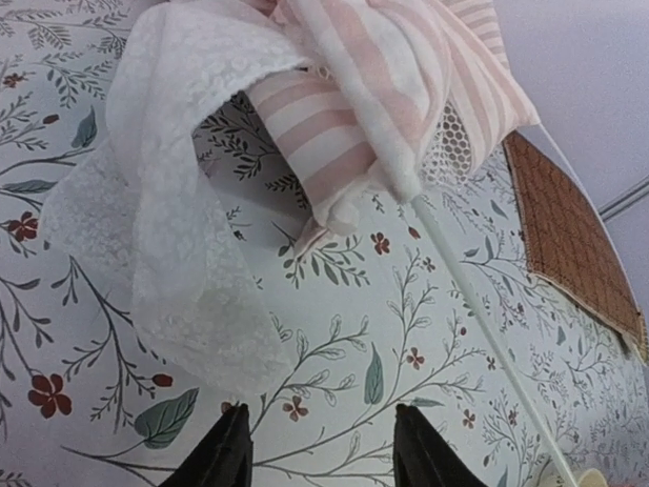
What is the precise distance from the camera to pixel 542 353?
0.291 meters

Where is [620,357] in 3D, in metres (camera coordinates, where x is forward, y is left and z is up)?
(0.434, -0.489, -0.189)

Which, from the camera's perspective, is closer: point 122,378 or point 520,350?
point 122,378

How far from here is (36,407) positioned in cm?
9.7

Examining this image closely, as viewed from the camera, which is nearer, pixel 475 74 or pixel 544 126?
pixel 475 74

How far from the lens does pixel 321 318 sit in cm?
18.7

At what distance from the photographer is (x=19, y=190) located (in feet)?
0.418

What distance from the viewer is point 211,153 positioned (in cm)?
19.9

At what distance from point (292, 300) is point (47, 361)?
0.398 feet

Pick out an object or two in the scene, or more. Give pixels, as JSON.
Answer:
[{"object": "tent", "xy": [378, 88]}, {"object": "clear pole", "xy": [486, 329]}]

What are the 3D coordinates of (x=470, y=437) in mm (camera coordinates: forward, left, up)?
(201, -97, -128)

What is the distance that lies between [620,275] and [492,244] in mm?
348

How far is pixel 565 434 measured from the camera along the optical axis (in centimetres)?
26.1

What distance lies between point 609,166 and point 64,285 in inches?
35.22

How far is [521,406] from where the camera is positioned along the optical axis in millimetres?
242

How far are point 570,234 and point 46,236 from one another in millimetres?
566

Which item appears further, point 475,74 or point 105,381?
point 475,74

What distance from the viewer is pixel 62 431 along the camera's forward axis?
0.326 ft
